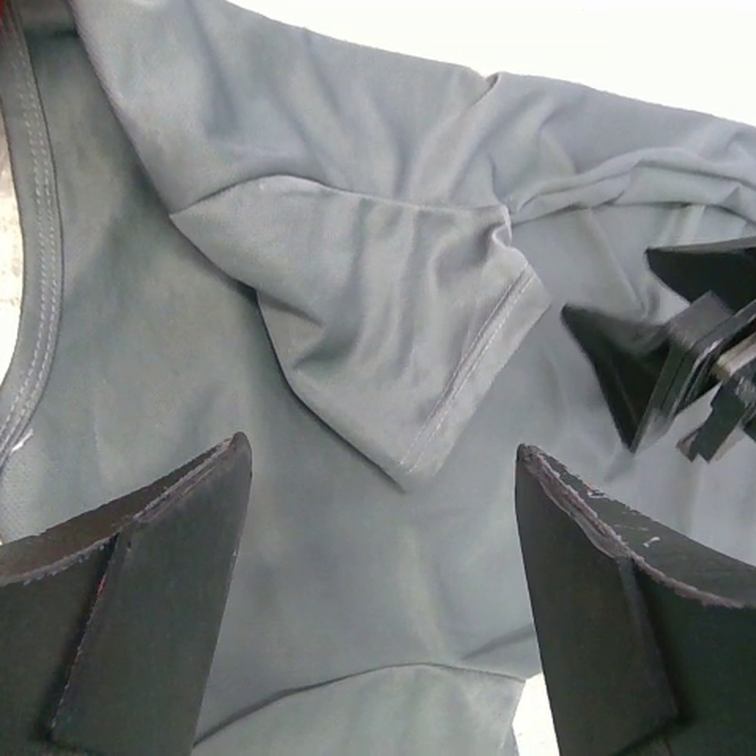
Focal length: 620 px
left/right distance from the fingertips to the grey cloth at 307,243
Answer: Roughly 3.6 cm left.
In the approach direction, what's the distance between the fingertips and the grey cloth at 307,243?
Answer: Approximately 12.5 cm.
